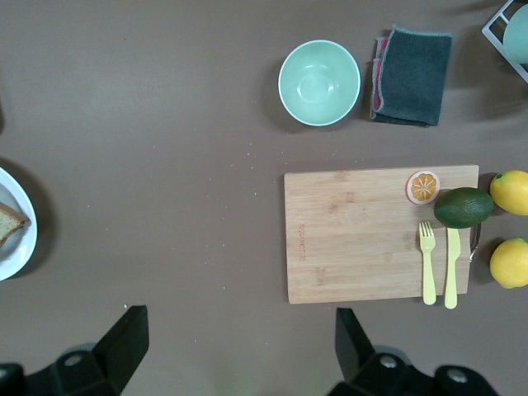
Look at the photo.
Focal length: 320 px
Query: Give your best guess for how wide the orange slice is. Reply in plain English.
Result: Approximately 5.7 cm.
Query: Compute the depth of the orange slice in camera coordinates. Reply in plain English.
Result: Roughly 53.1 cm.
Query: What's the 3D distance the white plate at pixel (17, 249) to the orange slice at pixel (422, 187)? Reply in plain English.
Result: approx 69.4 cm
